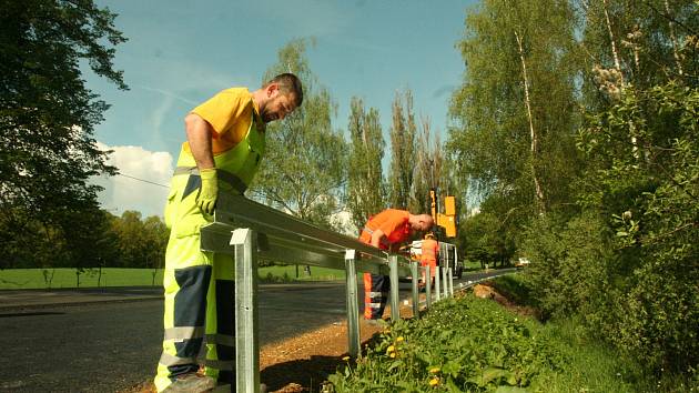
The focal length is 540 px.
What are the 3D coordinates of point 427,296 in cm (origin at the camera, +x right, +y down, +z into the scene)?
(122, 157, 849)

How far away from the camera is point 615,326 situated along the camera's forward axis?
31.3 feet

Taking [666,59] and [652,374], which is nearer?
[652,374]

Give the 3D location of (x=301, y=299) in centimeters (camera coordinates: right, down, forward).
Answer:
(-125, 266, 1405)

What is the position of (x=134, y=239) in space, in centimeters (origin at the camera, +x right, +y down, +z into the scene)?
(-2818, 561, 7119)

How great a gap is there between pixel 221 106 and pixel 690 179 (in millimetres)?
4316

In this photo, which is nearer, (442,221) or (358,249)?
(358,249)

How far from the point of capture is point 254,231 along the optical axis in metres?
2.32

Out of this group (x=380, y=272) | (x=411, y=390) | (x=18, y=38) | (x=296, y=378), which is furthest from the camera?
(x=18, y=38)

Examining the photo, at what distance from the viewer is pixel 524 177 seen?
1845 cm

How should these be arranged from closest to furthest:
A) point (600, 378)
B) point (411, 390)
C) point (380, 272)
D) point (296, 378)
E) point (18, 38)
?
point (411, 390) < point (296, 378) < point (380, 272) < point (600, 378) < point (18, 38)

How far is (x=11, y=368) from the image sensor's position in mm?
4578

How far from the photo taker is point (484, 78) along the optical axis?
2139 centimetres

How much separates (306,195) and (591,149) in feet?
93.8

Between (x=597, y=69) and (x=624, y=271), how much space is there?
493 cm

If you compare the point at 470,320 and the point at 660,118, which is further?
the point at 660,118

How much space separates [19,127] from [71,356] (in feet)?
54.4

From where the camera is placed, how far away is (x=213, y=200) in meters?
2.29

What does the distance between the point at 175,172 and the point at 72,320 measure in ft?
22.3

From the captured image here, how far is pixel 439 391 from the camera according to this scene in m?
2.74

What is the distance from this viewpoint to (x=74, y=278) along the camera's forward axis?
36.7 meters

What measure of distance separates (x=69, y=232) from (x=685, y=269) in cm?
2049

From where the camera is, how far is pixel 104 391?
3857 mm
